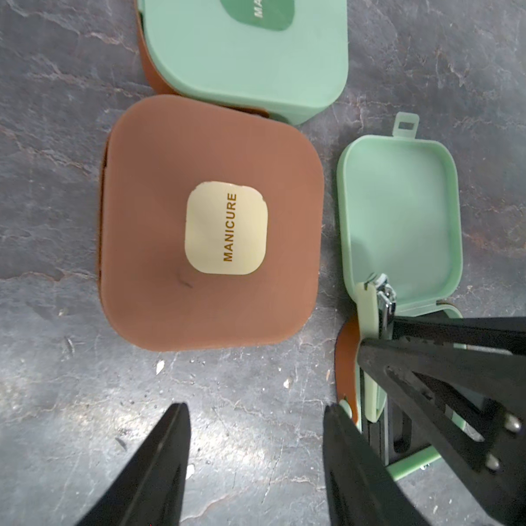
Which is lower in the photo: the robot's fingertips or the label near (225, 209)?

the robot's fingertips

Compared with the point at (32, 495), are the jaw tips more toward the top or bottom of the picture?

top

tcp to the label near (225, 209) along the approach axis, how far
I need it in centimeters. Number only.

7

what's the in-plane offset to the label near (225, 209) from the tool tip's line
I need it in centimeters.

left by 1; up by 4

